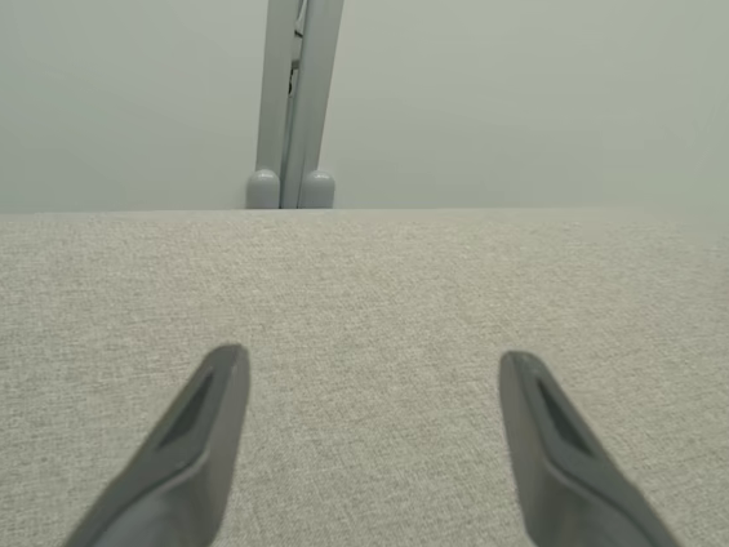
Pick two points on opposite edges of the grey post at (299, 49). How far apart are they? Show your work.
Physical size ≈ 7.7 cm
Edges: (265, 46), (336, 53)
Size in the image = √((336 - 265)² + (53 - 46)²) = 71 px
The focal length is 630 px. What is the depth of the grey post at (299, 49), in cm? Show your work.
Depth = focal length · physical size / size in the image = 630 · 7.7 / 71 = 68.3 cm
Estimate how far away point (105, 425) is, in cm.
20.4
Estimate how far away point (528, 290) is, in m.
0.332
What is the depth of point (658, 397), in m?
0.269
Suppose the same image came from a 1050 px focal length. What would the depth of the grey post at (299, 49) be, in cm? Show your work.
Depth = focal length · physical size / size in the image = 1050 · 7.7 / 71 = 113.9 cm
